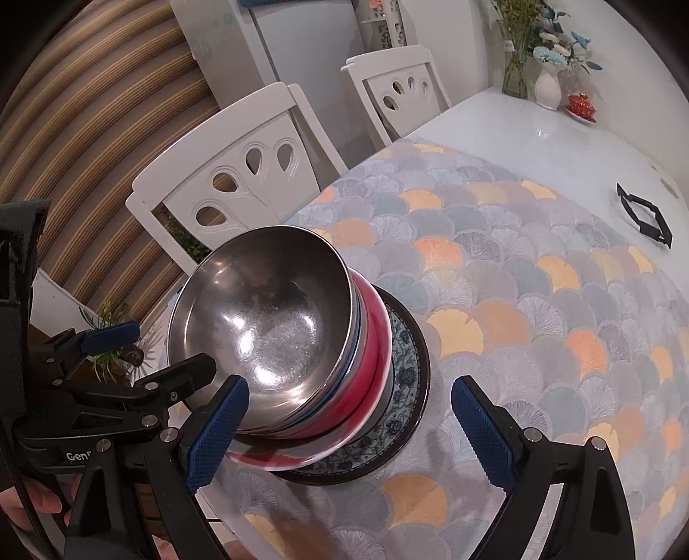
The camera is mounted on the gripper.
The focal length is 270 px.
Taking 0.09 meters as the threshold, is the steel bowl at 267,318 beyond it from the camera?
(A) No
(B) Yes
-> B
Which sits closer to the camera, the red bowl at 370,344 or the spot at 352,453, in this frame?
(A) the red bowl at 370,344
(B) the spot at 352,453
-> A
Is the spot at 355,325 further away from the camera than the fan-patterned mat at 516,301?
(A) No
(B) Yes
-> A
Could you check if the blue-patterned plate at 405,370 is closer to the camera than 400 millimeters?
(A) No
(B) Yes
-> B
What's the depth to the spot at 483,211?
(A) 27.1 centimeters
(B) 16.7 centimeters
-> A
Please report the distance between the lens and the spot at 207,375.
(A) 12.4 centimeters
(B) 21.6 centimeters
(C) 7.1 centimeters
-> A
